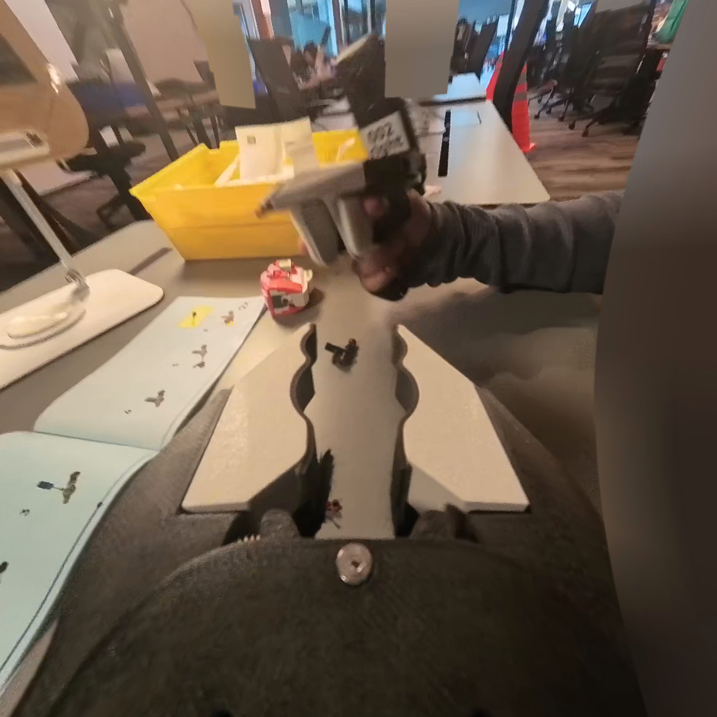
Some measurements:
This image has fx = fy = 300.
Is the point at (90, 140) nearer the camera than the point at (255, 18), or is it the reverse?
the point at (90, 140)
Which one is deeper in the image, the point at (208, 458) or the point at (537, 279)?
the point at (537, 279)
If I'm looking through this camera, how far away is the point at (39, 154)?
about 29.9 cm
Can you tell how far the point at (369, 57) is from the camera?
about 22.2 cm
